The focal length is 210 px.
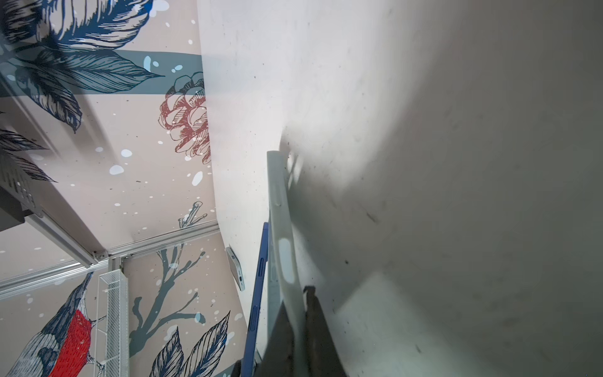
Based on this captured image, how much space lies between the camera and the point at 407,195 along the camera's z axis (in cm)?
8.7

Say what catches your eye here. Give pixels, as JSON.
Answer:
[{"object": "pale case", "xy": [280, 202]}]

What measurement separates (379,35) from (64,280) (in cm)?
106.1

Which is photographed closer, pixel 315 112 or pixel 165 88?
pixel 315 112

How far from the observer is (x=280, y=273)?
9.5 cm

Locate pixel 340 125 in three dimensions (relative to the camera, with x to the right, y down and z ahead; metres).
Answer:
(0.021, -0.030, 0.112)

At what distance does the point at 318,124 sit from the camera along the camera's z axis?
13.0 cm

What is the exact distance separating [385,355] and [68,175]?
74.4 centimetres

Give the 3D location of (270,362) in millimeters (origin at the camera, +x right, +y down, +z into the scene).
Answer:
(-9, 48, 61)

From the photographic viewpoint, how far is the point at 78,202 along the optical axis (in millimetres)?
579

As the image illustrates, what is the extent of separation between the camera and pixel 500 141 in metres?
0.058

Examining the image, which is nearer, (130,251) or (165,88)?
(165,88)

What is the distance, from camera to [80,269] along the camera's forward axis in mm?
700

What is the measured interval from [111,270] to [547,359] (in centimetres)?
98.3

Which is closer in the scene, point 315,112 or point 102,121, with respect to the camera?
point 315,112

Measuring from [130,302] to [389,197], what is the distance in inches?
36.51

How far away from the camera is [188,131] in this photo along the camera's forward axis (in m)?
0.568

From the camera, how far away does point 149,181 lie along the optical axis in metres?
0.632
